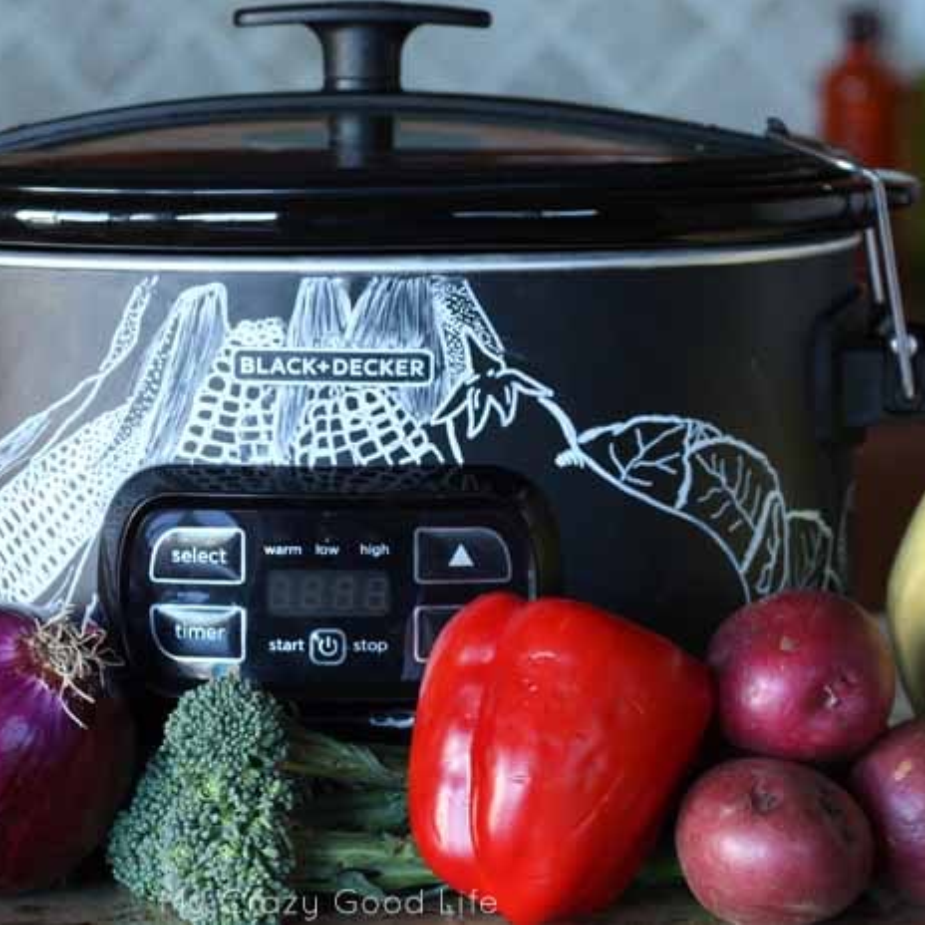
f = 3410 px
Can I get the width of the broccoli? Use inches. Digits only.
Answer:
3.3
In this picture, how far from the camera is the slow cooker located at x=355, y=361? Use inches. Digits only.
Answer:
41.2
